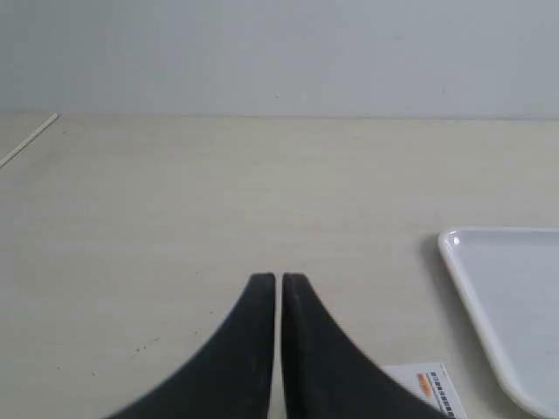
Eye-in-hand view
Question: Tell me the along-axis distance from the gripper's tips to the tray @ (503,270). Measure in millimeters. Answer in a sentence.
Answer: Looking down the gripper's axis, the fingertips are behind the tray @ (503,270) by 231 mm.

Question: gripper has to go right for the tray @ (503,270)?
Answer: yes

